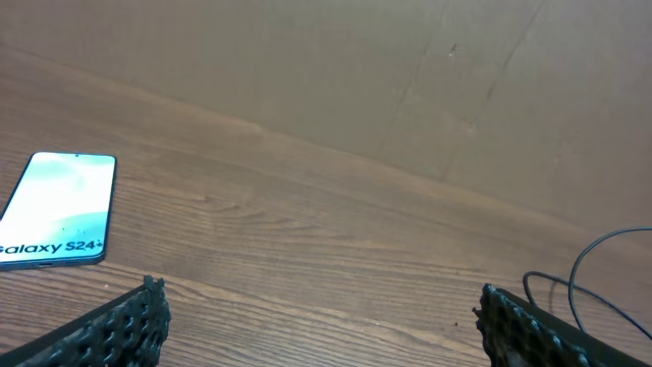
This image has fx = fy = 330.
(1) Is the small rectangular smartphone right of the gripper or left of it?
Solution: Compared with the jaws, the small rectangular smartphone is off to the left.
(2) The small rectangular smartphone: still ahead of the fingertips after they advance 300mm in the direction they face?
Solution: No
